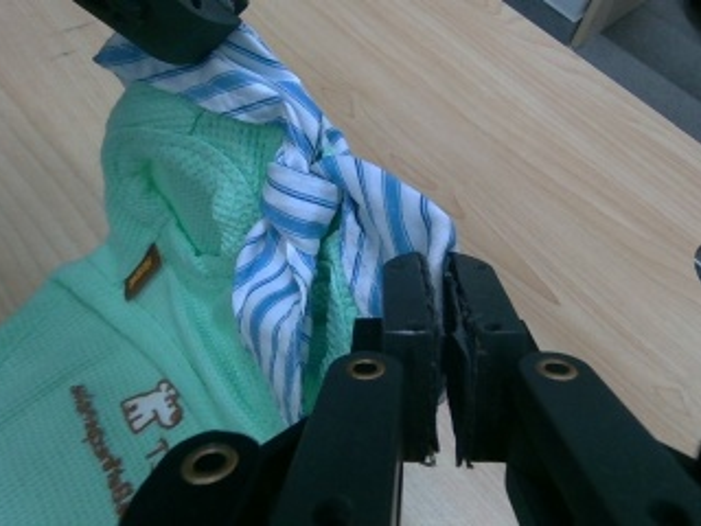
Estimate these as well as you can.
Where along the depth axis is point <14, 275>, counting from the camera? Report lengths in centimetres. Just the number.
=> 24.3
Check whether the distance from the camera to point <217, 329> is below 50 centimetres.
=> Yep
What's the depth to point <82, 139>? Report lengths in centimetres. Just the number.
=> 28.5
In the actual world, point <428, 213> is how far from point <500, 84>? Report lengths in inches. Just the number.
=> 11.2
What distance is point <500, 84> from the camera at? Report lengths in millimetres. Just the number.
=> 332
